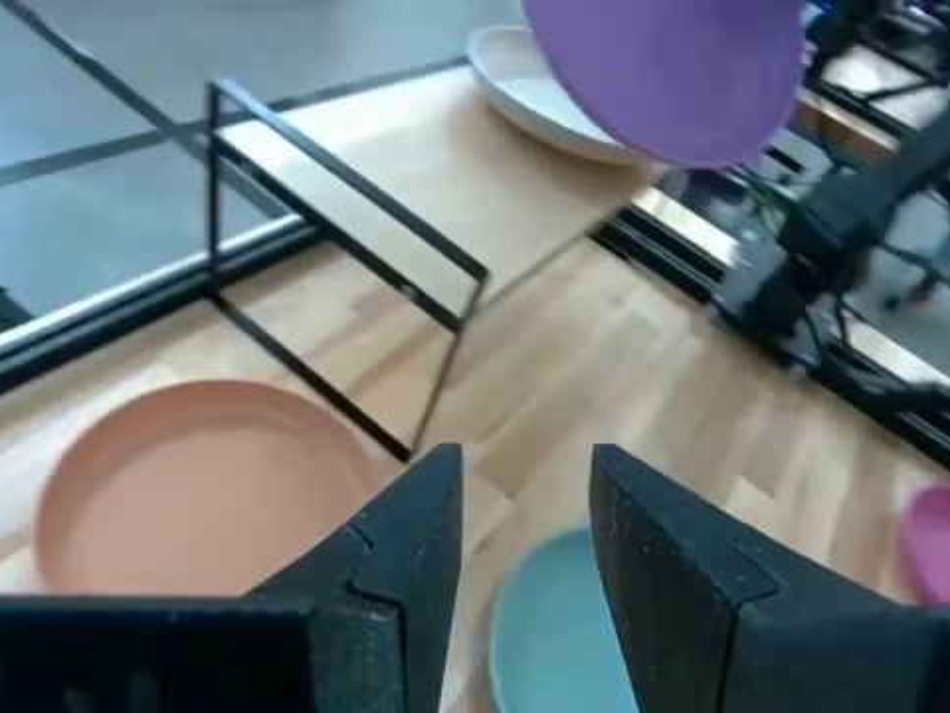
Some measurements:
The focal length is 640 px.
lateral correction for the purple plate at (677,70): Right.
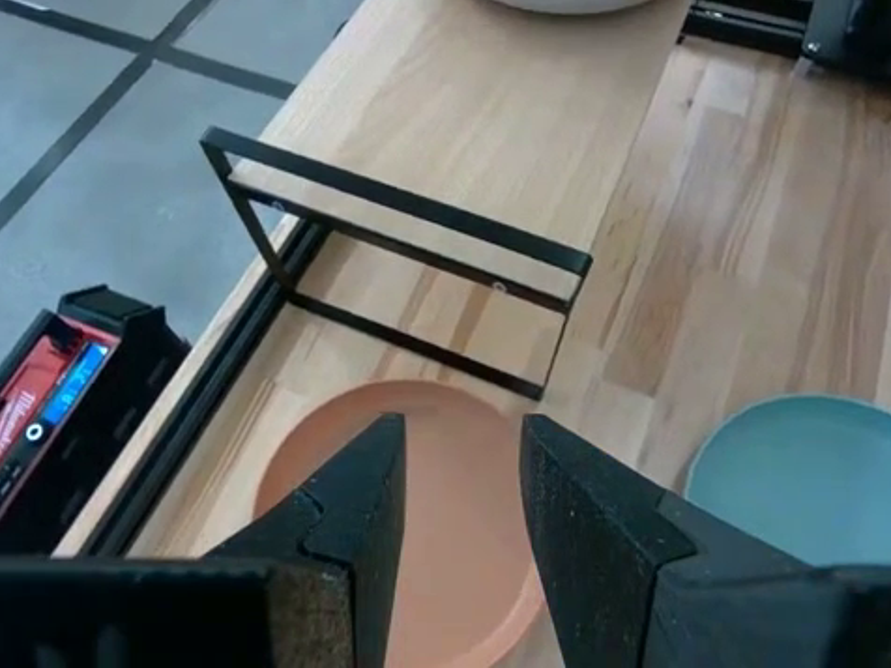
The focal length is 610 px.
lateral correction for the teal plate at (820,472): Right.
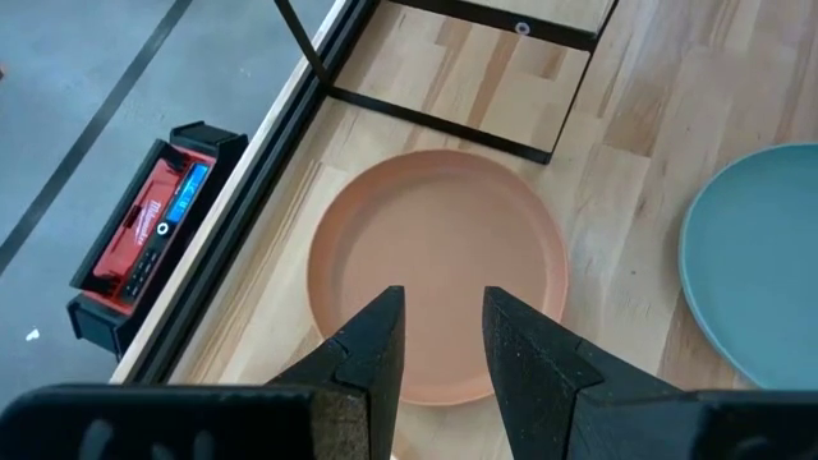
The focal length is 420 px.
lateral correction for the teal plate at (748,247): Right.
